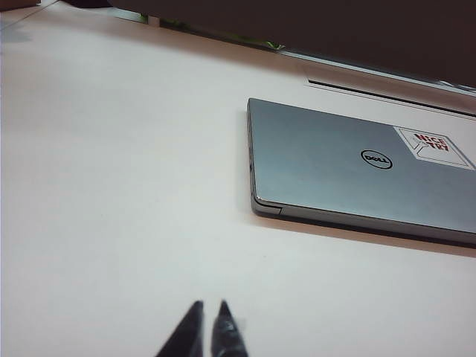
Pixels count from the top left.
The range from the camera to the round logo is 0.43 m.
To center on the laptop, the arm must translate right.
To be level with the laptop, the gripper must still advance 0.28 m.
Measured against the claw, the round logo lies right.
